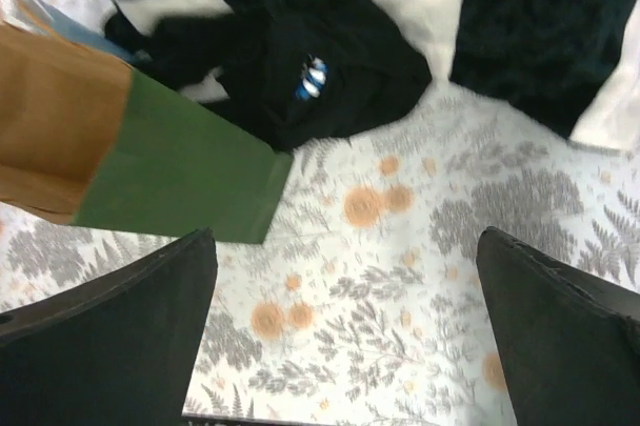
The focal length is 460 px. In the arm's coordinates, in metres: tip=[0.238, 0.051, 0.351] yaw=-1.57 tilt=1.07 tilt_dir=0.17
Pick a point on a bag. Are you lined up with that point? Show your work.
Bag: pixel (36, 120)
Where the gripper would land if lowered vertically: (448, 250)
Offset right in the image ~ -0.386 m
Offset up in the image ~ 0.129 m
Image right, in the arm's axes = (cos(yaw), sin(yaw)) = (cos(-1.57), sin(-1.57)) = (0.001, -1.000)
Image up, in the arm's axes = (-sin(yaw), cos(yaw)) = (1.000, 0.001)
Move = offset right * image right + offset up * image up = -0.386 * (0.001, -1.000) + 0.129 * (1.000, 0.001) = (0.129, 0.386) m
Target = tip + move = (0.238, 0.051) + (0.129, 0.386) = (0.367, 0.437) m
Length of the move = sqrt(0.129**2 + 0.386**2) = 0.407 m
Lined up (within 0.02 m)? 0.407 >= 0.02, so no
